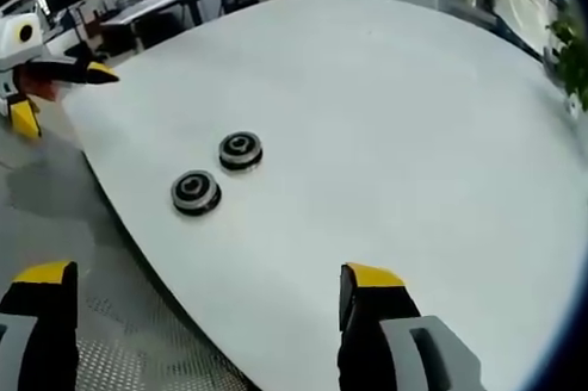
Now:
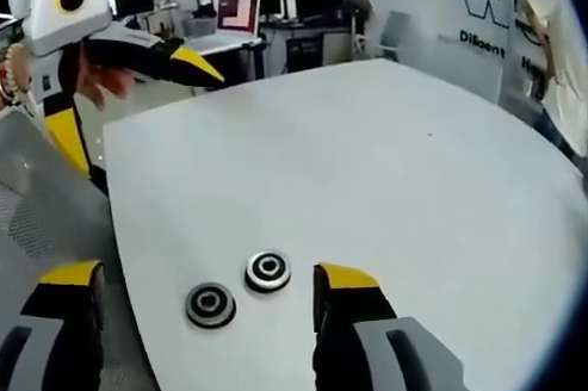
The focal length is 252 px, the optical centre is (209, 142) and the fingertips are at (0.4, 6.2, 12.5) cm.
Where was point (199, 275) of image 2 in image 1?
[177, 171]
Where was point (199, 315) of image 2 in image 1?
[185, 200]
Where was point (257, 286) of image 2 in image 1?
[231, 164]
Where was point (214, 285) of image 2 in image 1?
[194, 172]
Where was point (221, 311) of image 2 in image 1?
[205, 192]
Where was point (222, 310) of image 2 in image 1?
[206, 191]
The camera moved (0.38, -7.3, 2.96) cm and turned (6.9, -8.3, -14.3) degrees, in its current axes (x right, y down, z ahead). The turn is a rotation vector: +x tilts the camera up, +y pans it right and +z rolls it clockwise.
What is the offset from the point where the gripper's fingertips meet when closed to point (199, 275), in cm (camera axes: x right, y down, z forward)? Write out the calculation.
Match in image 1: (177, 171)
Lens distortion: too large to triangulate
Depth ~ 22.9 cm
Right of the camera ~ -1.0 cm
Down from the camera ~ 13.4 cm
From the fingertips = (right, down, depth) - fingertips = (-1.0, 13.4, 22.9) - (0.4, 6.2, 12.5) = (-1.4, 7.2, 10.4) cm
Between the fingers? no
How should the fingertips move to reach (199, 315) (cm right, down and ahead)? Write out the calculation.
Match in image 1: (185, 200)
Lens distortion: too large to triangulate
Depth ~ 17.6 cm
Right of the camera ~ -0.8 cm
Down from the camera ~ 14.5 cm
From the fingertips = (right, down, depth) - fingertips = (-0.8, 14.5, 17.6) - (0.4, 6.2, 12.5) = (-1.2, 8.3, 5.1) cm
Between the fingers? no
